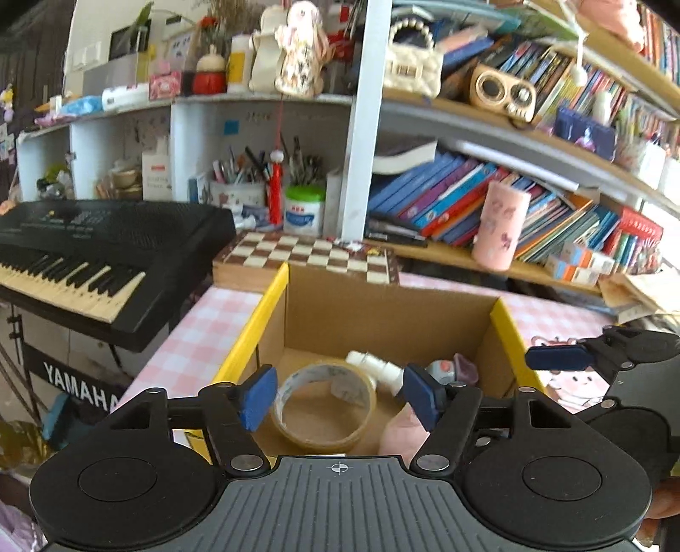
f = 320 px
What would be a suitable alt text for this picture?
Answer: An open cardboard box on a pink checked tablecloth, with a black gripper in front and crowded shelves behind.
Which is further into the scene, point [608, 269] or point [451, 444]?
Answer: Point [608, 269], it's more distant.
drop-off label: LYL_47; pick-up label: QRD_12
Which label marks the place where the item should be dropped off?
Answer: The drop-off label is LYL_47.
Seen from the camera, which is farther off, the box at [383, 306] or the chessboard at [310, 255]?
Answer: My answer is the chessboard.
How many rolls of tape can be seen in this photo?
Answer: There is one roll of tape.
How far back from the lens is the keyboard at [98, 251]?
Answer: The keyboard at [98, 251] sits about 466mm away.
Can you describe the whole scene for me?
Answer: A black gripper reaches toward an open cardboard box holding a roll of tape and other small items, on a table with a pink and white checked cloth. A Yamaha keyboard stands on the left and a folded chessboard sits behind the box. The shelves in the background are packed with books, ornaments and pens.
